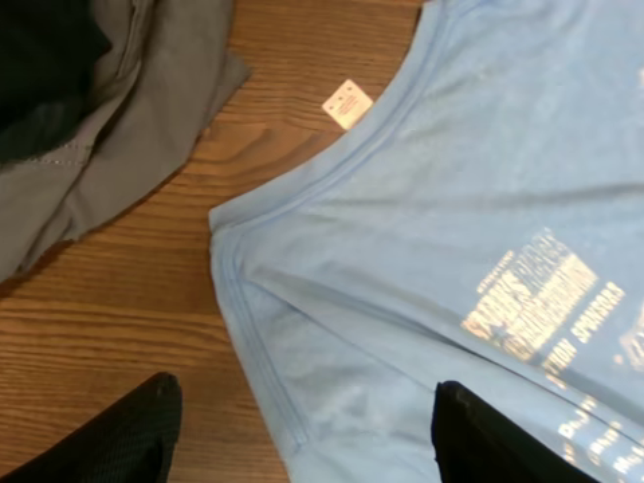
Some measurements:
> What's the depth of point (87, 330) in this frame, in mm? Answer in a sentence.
The camera is separated from point (87, 330) by 269 mm.
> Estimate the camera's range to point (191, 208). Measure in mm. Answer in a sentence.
The estimated depth of point (191, 208) from the camera is 276 mm.
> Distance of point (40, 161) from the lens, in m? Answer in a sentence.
The camera sees point (40, 161) at a depth of 0.198 m.
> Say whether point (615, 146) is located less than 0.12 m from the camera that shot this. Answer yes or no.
No
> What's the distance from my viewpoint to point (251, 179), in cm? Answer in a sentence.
From where the picture was taken, point (251, 179) is about 27.9 cm away.
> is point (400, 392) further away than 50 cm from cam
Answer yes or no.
No
